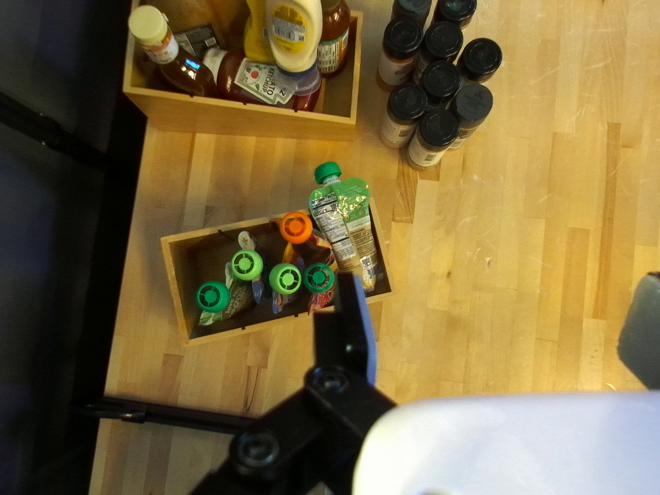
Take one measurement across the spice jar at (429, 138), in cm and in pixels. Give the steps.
Physical size ≈ 4.0 cm
Endpoints: (415, 131), (447, 147)
Size in pixels = √((447 − 415)² + (147 − 131)²) = 36 px
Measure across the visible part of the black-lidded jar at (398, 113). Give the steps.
Physical size ≈ 4.0 cm
Endpoints: (387, 108), (417, 123)
Size in pixels = √((417 − 387)² + (123 − 108)²) = 34 px
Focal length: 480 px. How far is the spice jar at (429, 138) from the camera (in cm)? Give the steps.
Distance from the camera = focal length × physical size ÷ size in pixels = 480 × 4.0 ÷ 36 = 53.3 cm
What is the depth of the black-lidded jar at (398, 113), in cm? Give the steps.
Distance from the camera = focal length × physical size ÷ size in pixels = 480 × 4.0 ÷ 34 = 56.5 cm
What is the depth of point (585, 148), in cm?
63.5
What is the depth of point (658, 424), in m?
0.075
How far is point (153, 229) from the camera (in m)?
0.662
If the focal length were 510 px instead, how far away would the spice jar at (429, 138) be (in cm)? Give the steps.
Distance from the camera = focal length × physical size ÷ size in pixels = 510 × 4.0 ÷ 36 = 56.7 cm
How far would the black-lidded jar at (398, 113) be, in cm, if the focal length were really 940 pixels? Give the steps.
Distance from the camera = focal length × physical size ÷ size in pixels = 940 × 4.0 ÷ 34 = 110.6 cm
